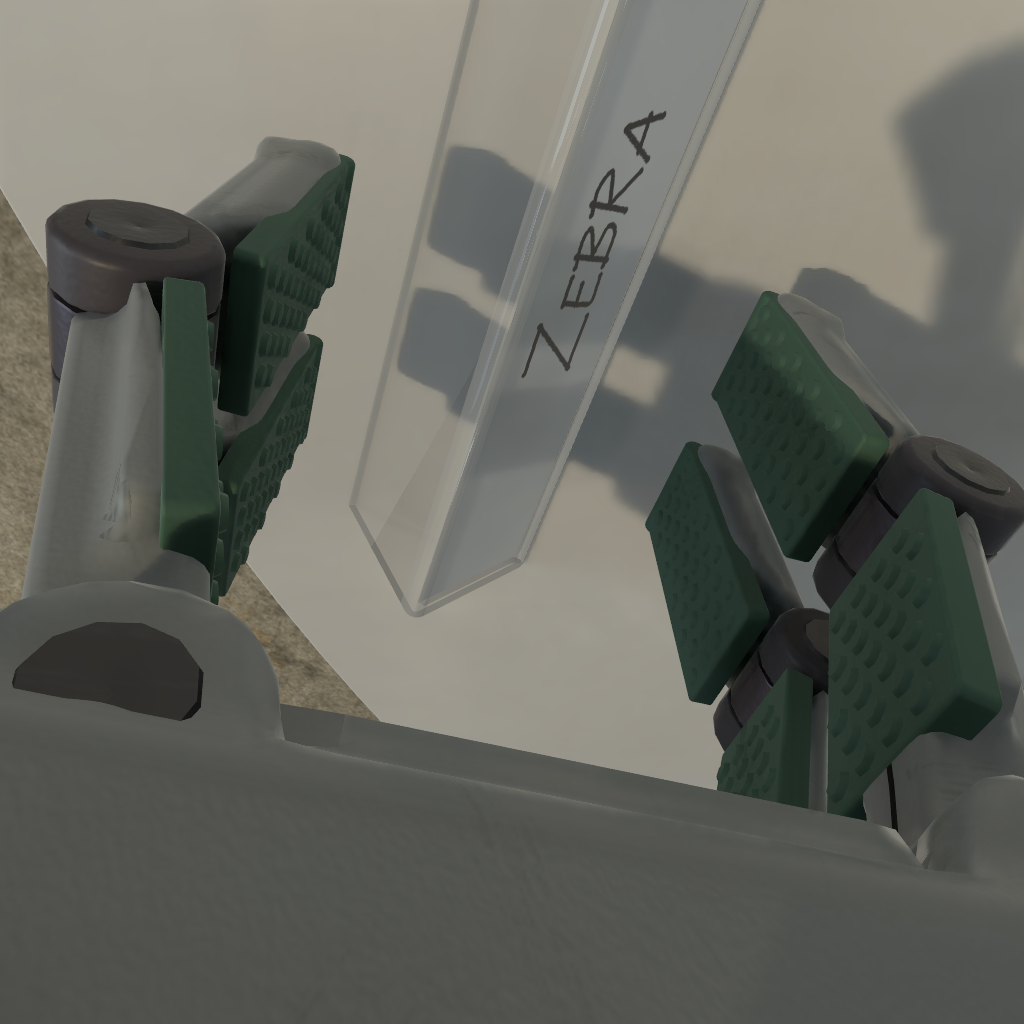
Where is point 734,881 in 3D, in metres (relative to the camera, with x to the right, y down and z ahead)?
(0.010, 0.017, 0.038)

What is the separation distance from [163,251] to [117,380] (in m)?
0.018

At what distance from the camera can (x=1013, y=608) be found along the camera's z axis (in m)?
0.209

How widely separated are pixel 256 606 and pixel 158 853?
158.2 cm

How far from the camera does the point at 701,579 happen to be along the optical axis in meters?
0.127

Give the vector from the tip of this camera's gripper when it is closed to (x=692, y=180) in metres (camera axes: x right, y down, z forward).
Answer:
(0.035, -0.049, 0.032)

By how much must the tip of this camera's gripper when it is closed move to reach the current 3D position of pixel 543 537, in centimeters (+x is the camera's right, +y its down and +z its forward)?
(0.7, 2.3, 8.6)

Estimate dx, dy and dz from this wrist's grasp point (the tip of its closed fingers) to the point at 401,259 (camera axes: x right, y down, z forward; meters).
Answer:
(-0.025, -0.039, 0.048)

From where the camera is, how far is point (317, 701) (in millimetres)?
1666

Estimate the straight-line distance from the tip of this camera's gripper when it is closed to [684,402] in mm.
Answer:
71

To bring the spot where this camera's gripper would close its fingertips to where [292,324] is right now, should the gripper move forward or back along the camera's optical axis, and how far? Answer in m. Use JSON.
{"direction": "back", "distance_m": 0.025}

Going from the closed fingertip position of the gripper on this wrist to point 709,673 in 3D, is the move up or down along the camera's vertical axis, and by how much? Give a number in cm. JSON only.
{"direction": "down", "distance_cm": 4.1}

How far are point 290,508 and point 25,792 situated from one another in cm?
19.2

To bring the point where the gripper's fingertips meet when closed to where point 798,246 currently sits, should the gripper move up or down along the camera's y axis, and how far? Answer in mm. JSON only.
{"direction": "up", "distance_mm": 38}

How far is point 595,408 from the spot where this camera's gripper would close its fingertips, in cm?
6.6

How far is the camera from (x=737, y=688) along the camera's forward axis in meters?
0.117

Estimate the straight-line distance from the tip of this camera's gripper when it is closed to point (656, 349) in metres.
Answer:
0.064

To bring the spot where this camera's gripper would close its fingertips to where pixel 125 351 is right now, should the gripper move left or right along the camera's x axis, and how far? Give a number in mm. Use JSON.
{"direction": "left", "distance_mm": 33}

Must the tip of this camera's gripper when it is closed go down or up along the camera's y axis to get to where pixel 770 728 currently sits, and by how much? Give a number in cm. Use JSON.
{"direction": "down", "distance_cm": 4.3}

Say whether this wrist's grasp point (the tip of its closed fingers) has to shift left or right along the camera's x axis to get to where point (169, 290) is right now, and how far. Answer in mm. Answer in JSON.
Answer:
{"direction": "left", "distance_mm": 32}
